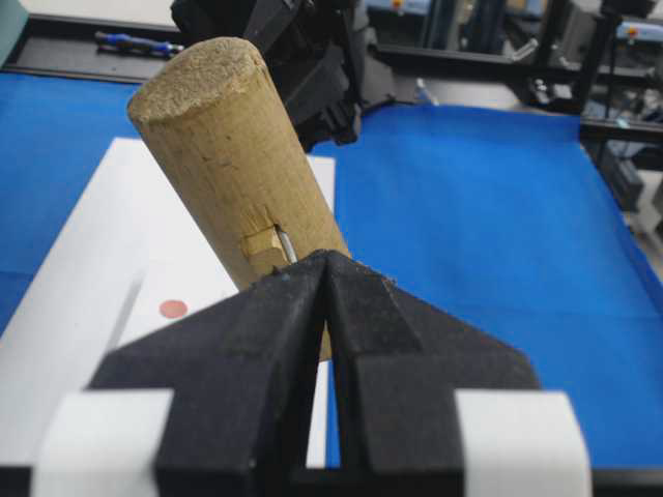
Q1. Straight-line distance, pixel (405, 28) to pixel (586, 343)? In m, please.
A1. They're about 3.517 m apart.

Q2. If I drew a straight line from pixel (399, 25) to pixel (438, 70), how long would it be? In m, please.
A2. It comes to 2.690 m.

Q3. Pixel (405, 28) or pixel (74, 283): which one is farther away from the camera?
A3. It's pixel (405, 28).

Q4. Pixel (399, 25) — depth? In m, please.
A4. It's about 3.430 m away.

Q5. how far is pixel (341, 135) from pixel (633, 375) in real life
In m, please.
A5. It's about 0.305 m.

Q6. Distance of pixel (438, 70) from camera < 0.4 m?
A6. no

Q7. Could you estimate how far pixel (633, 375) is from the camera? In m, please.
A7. Roughly 0.089 m from the viewpoint.

